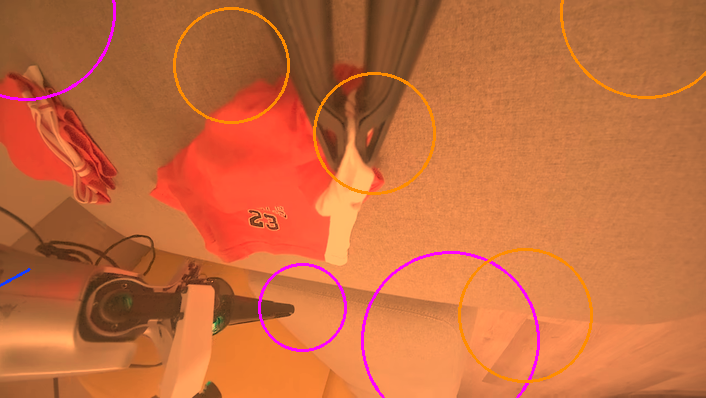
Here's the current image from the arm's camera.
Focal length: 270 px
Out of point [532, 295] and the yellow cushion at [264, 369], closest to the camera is point [532, 295].
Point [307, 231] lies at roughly 0.297 m from the camera.
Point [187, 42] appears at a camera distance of 0.199 m.
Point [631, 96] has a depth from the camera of 0.138 m.
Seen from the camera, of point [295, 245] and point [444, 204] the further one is point [295, 245].
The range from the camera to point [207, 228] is 0.311 m.
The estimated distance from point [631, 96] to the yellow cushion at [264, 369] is 1.106 m.
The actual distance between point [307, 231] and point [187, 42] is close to 0.200 m.
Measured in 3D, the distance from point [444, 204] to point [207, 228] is 0.261 m.
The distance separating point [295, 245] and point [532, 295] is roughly 0.280 m.
